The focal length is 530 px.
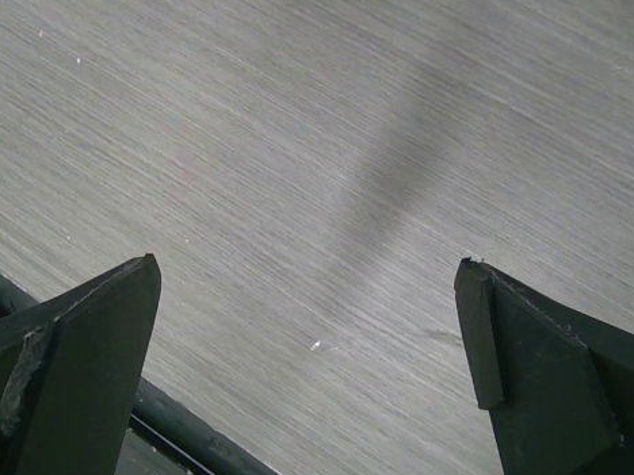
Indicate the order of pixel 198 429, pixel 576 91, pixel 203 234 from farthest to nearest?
pixel 198 429 → pixel 203 234 → pixel 576 91

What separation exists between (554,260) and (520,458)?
0.728 feet

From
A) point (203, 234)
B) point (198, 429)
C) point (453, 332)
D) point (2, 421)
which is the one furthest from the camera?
point (198, 429)

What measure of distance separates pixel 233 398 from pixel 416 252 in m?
0.163

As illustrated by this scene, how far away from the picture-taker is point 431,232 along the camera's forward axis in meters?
0.322

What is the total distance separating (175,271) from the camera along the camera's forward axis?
365 millimetres

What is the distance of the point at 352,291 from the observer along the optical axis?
33.9cm

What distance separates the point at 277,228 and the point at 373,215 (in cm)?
6.3

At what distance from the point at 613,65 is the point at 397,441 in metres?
0.261

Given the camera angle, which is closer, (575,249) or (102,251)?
(575,249)

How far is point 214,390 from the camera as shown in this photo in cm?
37.4

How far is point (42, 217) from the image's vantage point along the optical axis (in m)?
0.383

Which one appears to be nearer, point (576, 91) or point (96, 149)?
point (576, 91)

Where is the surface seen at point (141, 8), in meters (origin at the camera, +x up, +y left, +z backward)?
(0.150, 0.115, -0.339)

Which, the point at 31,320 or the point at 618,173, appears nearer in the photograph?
the point at 31,320

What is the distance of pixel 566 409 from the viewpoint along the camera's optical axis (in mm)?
90

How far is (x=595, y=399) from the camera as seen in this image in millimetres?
81

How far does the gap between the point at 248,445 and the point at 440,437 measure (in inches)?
5.18

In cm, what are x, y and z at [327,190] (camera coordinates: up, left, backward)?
(3.0, -0.6, -33.2)

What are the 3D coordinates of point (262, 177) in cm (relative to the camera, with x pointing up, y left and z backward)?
(3.8, 3.5, -34.0)

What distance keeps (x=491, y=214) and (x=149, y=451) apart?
0.967 feet

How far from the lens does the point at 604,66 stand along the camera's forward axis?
0.937 feet

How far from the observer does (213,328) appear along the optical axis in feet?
1.201
